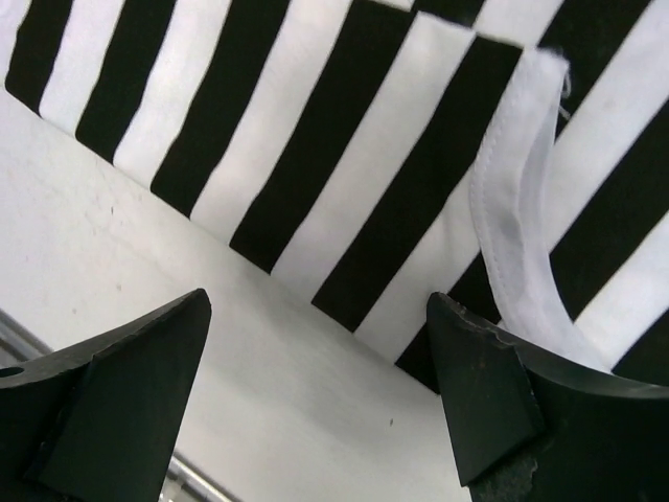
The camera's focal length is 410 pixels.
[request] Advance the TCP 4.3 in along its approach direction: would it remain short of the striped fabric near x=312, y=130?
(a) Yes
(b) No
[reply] b
